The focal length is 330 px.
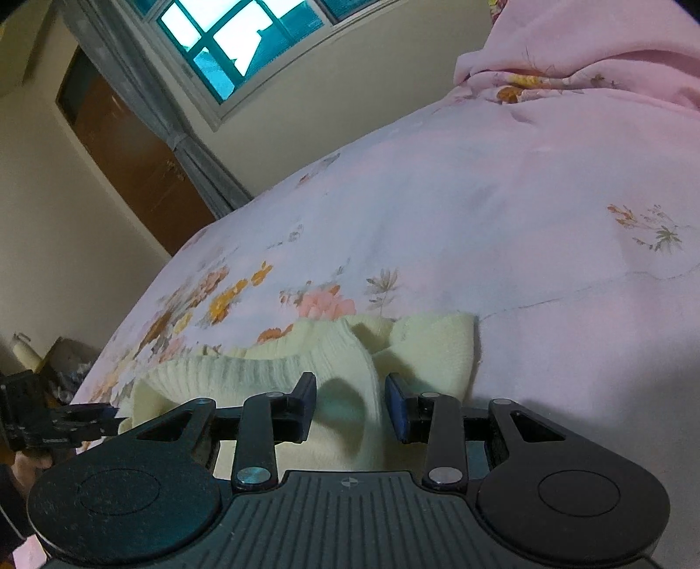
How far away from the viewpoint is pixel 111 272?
6.666 feet

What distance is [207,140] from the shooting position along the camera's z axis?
162.4 centimetres

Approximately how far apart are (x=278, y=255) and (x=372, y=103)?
1249 millimetres

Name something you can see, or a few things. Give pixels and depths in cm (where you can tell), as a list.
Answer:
- wooden door (131,166): 183.7 cm
- grey curtain (192,145): 155.4 cm
- window (228,34)

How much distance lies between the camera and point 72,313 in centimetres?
171.3

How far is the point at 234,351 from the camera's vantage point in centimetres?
28.9

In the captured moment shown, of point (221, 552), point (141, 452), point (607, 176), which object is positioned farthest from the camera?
point (607, 176)

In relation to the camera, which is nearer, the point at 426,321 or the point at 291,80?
the point at 426,321

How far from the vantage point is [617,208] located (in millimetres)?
143

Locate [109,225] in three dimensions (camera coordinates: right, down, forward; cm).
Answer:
(-195.5, -60.6, 204.1)

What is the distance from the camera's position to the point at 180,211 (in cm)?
201.7

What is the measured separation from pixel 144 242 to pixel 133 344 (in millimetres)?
2186

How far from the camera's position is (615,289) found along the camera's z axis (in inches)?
4.67

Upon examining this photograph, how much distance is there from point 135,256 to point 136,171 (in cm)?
71.7

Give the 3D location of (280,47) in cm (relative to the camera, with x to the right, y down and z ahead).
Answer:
(-36.1, -128.8, 125.8)

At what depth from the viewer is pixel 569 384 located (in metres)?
0.109

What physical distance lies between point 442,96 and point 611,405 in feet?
4.931

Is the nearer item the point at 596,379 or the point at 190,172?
the point at 596,379
